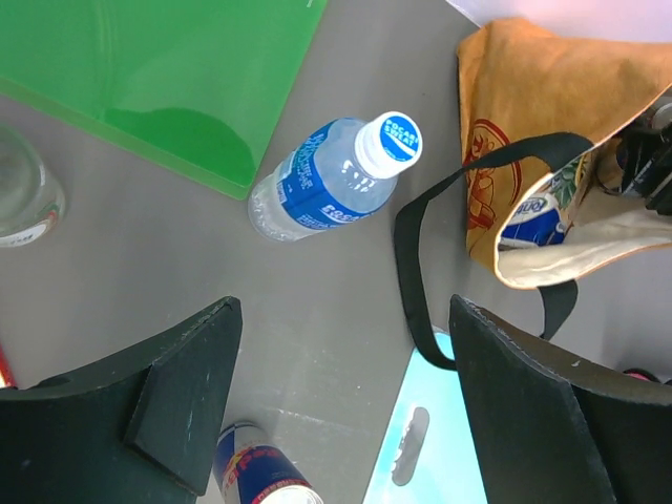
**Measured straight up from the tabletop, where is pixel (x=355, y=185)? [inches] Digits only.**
6.8

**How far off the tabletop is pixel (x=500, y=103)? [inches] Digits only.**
3.7

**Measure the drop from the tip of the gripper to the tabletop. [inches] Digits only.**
9.5

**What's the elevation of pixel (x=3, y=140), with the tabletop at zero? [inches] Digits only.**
4.7

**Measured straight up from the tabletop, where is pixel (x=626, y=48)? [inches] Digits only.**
8.4

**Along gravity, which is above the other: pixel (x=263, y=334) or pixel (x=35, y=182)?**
pixel (x=35, y=182)

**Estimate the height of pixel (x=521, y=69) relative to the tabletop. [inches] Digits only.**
4.8

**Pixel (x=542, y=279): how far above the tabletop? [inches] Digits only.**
5.7

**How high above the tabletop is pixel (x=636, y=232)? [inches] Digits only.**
6.3

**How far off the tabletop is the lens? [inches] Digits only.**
14.9

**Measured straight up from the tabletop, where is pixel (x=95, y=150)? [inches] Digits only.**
0.0

